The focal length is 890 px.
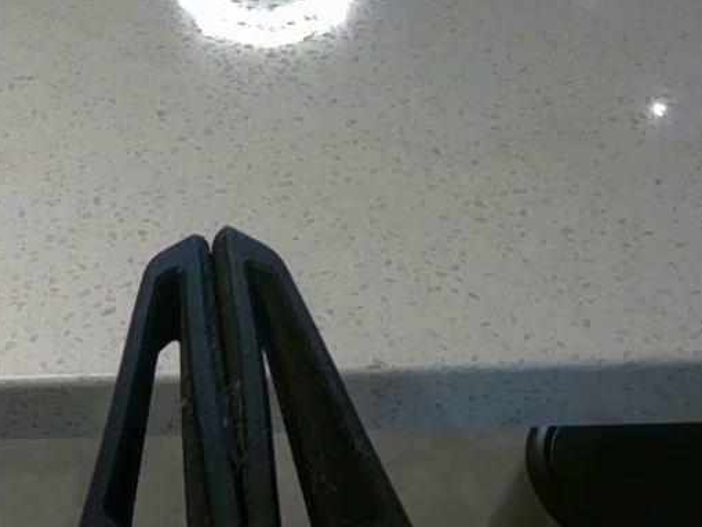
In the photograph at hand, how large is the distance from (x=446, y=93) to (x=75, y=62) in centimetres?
17.7

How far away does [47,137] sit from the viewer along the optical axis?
386 millimetres

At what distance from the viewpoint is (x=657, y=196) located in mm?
371

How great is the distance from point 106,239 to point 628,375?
7.53 inches

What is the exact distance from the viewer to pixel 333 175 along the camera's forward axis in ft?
1.227

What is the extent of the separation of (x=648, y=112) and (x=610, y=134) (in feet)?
0.076

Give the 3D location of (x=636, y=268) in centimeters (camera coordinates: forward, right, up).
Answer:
(34.5, 9.8, -0.2)

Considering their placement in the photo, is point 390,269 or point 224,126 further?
point 224,126

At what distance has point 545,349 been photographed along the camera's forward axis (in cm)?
31.6

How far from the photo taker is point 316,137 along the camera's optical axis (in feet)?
1.283

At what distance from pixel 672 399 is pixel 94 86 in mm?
275

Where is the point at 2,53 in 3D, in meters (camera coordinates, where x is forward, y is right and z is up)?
(0.431, -0.176, 0.108)

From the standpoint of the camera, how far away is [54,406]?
29.8 cm

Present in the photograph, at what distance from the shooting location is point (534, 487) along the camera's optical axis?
888mm

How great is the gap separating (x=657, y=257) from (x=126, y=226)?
0.195 metres

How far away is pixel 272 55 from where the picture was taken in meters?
0.433

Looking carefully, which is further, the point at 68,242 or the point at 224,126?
the point at 224,126

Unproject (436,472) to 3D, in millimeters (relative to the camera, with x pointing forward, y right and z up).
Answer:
(1209, 107, -274)

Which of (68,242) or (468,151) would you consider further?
(468,151)

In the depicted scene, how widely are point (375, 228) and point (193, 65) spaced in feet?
0.453

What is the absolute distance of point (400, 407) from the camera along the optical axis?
31.8 cm
